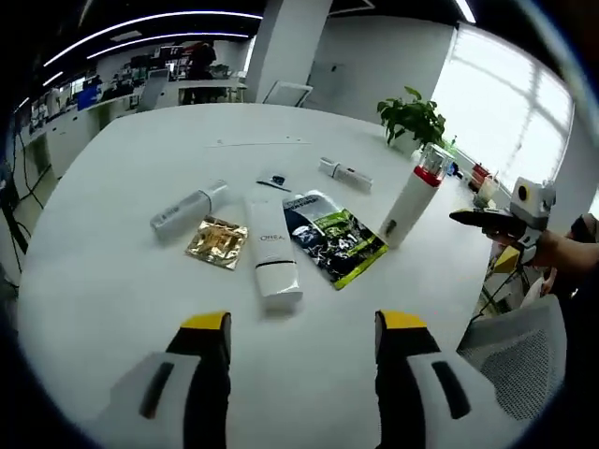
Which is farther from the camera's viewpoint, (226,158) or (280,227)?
(226,158)

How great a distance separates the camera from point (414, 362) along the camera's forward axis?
0.054 metres

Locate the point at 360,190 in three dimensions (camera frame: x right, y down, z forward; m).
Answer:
(0.120, -0.070, 0.402)

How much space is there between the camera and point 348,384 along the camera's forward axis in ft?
0.437

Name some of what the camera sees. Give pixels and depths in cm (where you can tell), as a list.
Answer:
- silver-grey bottle (188,210): 21.1 cm
- leafy green potted plant (412,119): 68.7 cm
- round white desk (112,271)
- tiny dark-and-white packet (273,181): 34.1 cm
- black-and-green printed pouch (334,238): 26.6 cm
- crinkly gold foil sachet (217,242): 21.8 cm

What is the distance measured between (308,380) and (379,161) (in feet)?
2.110

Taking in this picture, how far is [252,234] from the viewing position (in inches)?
8.68

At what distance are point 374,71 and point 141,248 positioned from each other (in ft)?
10.424

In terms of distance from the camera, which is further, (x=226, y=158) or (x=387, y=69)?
(x=387, y=69)

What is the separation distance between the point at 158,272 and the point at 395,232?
0.314m

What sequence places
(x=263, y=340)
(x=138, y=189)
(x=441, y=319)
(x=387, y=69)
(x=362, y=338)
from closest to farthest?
(x=263, y=340) → (x=362, y=338) → (x=441, y=319) → (x=138, y=189) → (x=387, y=69)

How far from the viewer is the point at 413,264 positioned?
27.4 cm

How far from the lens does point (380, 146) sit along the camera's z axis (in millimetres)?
796

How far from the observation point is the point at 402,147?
83.8cm

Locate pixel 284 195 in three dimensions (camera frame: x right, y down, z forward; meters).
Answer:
(-0.032, -0.045, 0.321)

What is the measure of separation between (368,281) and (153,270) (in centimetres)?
25.5

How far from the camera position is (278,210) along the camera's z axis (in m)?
0.262

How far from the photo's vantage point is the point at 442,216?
17.44 inches
